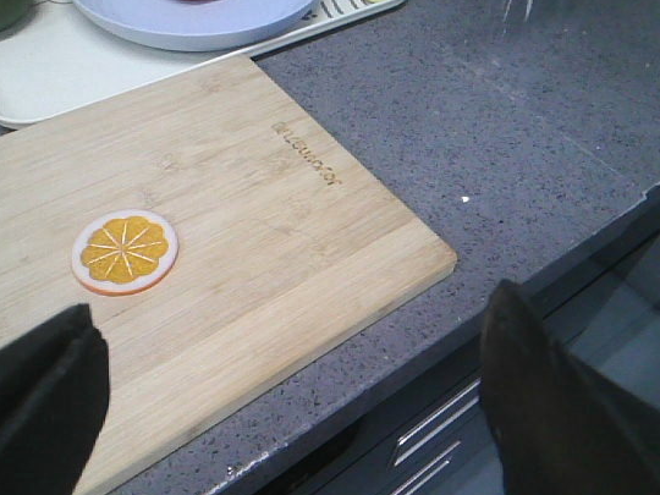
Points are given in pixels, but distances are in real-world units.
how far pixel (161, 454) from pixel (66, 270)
12 cm
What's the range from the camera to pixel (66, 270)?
33 cm
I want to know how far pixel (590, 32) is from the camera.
52 cm
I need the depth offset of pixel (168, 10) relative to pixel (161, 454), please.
23 cm
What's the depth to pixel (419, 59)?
48 cm
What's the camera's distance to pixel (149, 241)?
34 cm
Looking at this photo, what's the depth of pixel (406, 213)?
37 cm
